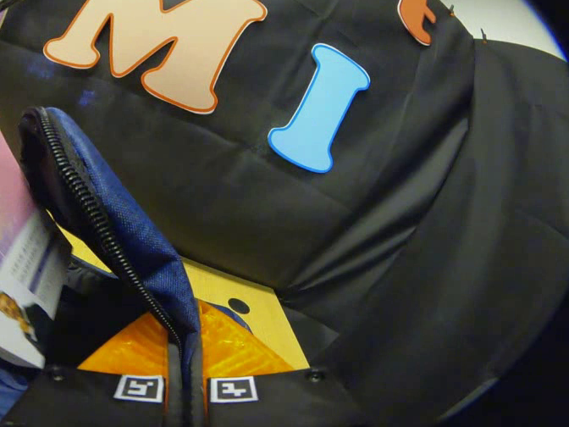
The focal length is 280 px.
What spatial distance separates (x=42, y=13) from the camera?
0.738 ft

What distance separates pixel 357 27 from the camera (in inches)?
18.58

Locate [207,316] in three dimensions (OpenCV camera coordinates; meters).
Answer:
(-0.031, 0.052, 0.110)

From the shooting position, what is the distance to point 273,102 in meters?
0.479

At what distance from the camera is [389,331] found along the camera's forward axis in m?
0.721

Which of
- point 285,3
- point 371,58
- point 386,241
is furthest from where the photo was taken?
point 386,241

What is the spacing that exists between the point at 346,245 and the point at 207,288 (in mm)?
358

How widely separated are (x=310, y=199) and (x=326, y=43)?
0.380 m

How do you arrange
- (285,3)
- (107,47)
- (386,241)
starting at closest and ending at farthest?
(107,47), (285,3), (386,241)

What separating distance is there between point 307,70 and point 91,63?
0.421m

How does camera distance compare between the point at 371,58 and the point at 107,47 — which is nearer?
the point at 107,47

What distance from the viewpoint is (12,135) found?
0.331 metres

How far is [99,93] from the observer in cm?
36.4

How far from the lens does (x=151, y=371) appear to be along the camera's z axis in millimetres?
66

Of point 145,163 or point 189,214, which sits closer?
point 145,163

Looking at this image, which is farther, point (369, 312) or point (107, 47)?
point (369, 312)

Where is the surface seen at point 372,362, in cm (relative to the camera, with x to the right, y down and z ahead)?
(32.5, 52.0, 70.9)

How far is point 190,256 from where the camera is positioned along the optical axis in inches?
22.78

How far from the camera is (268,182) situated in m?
0.546

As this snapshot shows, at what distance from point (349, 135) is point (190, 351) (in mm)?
565

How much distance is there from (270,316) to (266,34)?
66.3 centimetres

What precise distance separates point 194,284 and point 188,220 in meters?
0.151

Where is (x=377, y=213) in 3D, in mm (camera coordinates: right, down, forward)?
(243, 6, 676)
